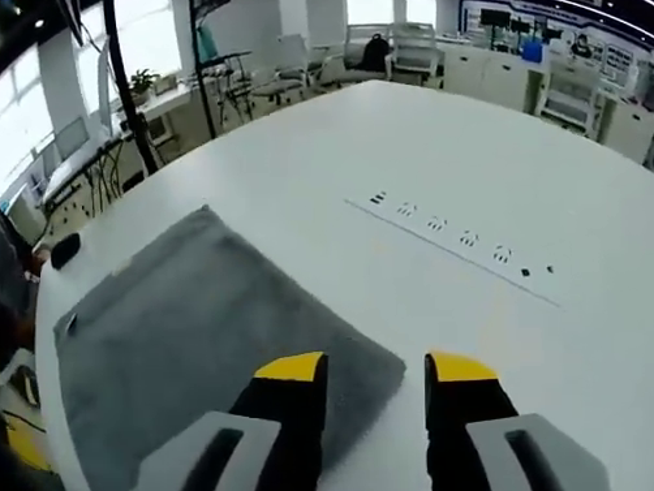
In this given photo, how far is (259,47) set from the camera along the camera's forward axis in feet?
11.734

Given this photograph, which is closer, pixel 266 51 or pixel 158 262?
pixel 158 262

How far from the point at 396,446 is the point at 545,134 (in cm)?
67.5

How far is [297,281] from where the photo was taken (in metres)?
0.270

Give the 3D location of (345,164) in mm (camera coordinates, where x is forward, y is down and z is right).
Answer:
(422, -128, 28)

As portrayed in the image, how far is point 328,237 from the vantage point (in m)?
0.308

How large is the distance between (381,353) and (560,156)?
20.57 inches

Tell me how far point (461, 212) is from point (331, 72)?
2987mm

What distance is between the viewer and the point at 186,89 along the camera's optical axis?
1.697 metres

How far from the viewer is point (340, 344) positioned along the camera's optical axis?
8.47 inches

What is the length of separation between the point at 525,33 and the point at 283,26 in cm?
453.1

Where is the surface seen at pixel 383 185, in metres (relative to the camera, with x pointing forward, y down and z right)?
(0.367, -0.083, 0.077)

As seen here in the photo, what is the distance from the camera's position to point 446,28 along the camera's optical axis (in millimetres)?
4555

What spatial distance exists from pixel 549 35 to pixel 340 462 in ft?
20.442

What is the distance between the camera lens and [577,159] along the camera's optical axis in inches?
14.53

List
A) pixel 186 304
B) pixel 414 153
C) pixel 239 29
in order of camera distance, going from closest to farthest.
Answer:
1. pixel 186 304
2. pixel 414 153
3. pixel 239 29

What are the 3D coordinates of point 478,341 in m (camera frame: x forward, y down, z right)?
(0.192, 0.082, 0.122)

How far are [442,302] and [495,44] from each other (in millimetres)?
6003

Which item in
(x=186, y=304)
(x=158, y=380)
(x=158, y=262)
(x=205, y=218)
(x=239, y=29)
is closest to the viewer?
(x=158, y=380)

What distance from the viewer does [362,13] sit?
381.9cm

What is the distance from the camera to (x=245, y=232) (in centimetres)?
33.7

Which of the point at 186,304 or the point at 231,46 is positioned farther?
the point at 231,46

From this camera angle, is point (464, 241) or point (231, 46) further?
point (231, 46)
